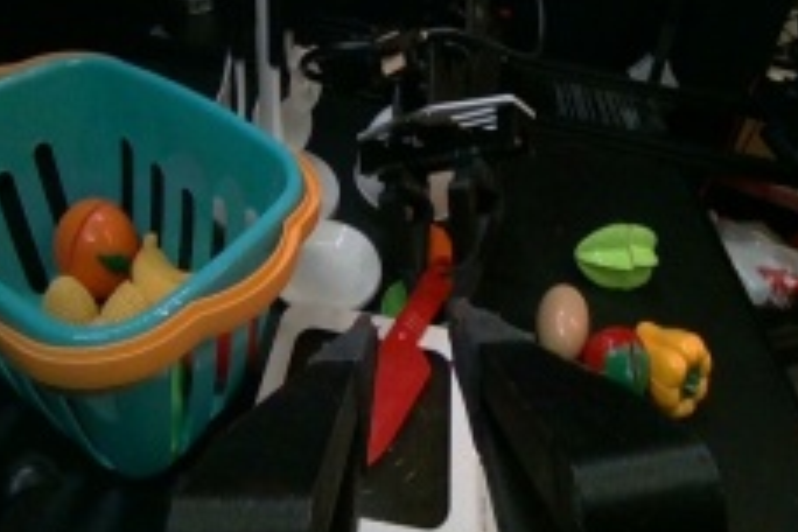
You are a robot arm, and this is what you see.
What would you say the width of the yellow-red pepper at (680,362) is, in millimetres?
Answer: Close to 50 millimetres.
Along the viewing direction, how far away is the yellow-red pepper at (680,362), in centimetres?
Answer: It's roughly 44.3 centimetres from the lens.
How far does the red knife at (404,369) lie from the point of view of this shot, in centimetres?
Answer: The red knife at (404,369) sits about 39.7 centimetres away.
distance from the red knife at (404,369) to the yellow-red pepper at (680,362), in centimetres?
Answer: Somewhere around 22.9 centimetres.
